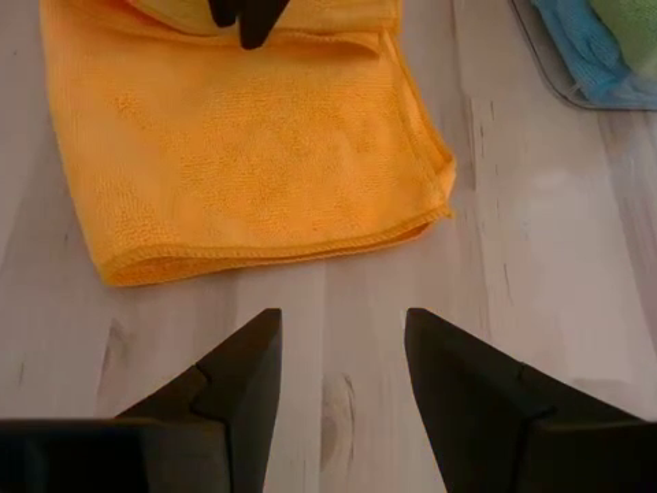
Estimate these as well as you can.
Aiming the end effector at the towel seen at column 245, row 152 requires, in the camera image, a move up.
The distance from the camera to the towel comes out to 9 in.
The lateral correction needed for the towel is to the left.
